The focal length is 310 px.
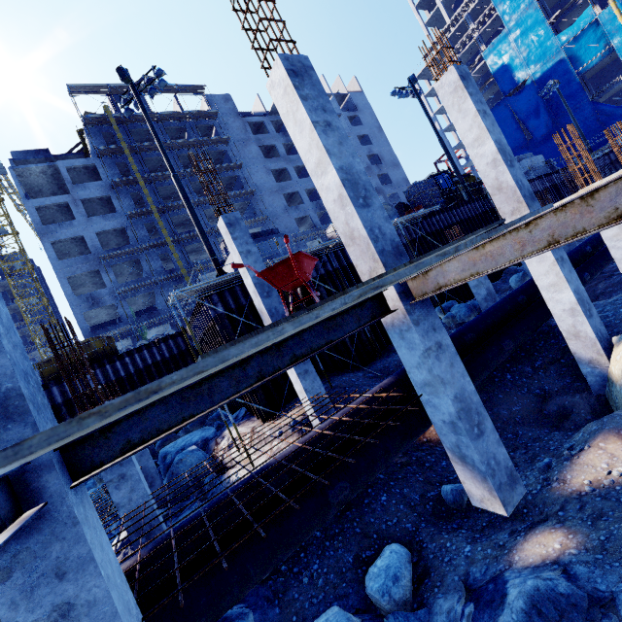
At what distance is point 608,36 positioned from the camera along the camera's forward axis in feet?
128

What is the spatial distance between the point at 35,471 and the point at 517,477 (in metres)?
6.17

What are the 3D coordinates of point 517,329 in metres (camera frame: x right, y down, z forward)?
(6.22, 0.57, 9.37)

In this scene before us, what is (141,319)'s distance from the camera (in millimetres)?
33188

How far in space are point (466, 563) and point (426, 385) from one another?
2832mm

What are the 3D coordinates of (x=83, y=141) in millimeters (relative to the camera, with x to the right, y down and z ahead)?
(-26542, -19751, 36219)

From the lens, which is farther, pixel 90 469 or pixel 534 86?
pixel 534 86

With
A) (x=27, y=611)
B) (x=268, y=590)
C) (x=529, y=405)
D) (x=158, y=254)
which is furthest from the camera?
(x=158, y=254)

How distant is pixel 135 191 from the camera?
3628 centimetres

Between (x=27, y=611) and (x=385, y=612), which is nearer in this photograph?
(x=27, y=611)

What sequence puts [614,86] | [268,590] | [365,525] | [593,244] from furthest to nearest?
[614,86] → [593,244] → [365,525] → [268,590]

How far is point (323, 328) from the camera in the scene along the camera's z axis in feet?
14.4

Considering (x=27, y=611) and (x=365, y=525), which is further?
(x=365, y=525)

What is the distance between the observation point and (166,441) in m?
14.9

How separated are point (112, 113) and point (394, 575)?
46.8 metres

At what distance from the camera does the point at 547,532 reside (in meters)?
4.61

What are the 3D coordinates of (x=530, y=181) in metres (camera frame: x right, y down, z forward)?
(20.14, -11.92, 28.58)

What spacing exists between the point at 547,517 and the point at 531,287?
8287mm

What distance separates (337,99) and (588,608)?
6904cm

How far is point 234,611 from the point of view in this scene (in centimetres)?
494

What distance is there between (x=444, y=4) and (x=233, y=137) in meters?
50.2

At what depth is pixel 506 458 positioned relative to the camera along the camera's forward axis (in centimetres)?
493

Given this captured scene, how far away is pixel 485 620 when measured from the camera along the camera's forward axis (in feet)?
12.0
